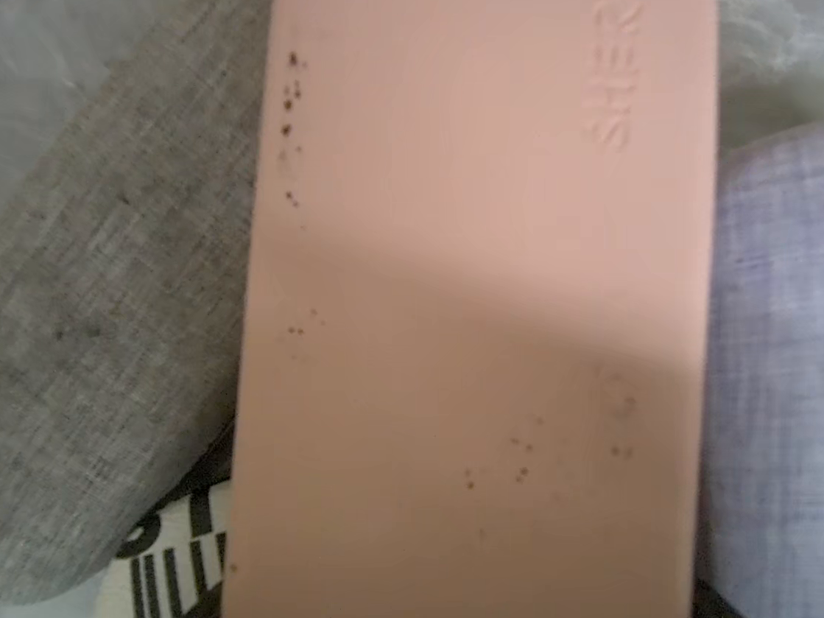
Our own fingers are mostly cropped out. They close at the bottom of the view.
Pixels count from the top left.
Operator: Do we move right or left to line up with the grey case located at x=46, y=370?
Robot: left
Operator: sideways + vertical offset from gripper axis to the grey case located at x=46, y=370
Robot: left: 3.3 inches and up: 1.4 inches
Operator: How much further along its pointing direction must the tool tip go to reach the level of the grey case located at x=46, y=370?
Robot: 1.0 inches
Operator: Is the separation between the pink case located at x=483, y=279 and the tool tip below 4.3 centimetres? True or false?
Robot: false
